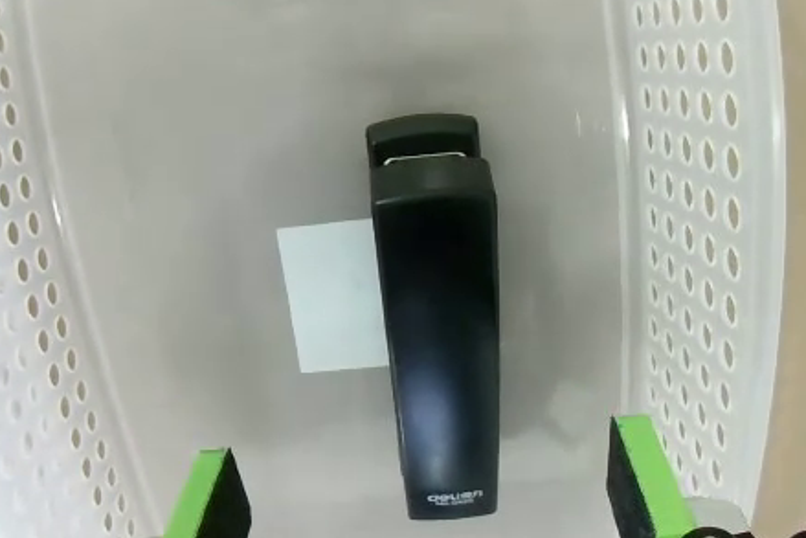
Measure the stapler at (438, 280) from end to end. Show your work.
Real size: about 11.9 cm
Edge pixels: (427, 113), (454, 518)
Size in the image = sqrt((454 - 427)^2 + (518 - 113)^2) = 406 px
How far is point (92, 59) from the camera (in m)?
0.194
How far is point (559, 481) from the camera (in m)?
0.229
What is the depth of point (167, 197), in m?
0.206
